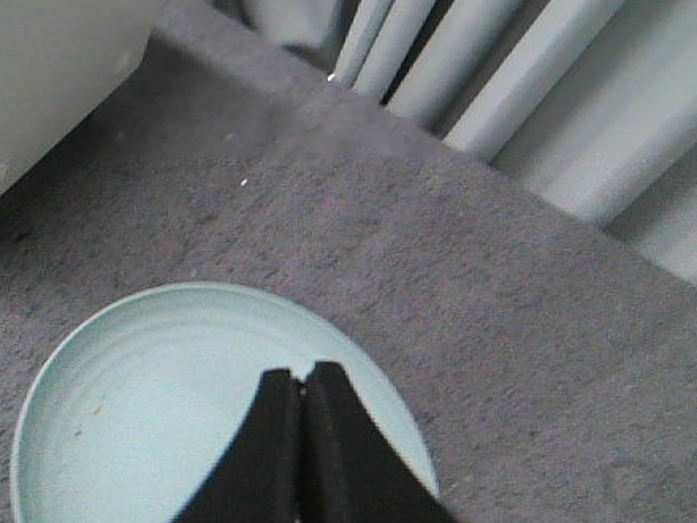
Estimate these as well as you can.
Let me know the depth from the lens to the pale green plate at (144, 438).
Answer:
0.376m
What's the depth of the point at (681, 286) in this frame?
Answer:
0.695m
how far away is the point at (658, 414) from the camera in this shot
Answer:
0.570m
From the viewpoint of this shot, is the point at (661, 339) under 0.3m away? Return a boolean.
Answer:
false
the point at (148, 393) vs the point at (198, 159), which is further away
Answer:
the point at (198, 159)
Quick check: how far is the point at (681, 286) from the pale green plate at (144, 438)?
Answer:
0.505m
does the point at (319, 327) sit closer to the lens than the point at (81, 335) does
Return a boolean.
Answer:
false
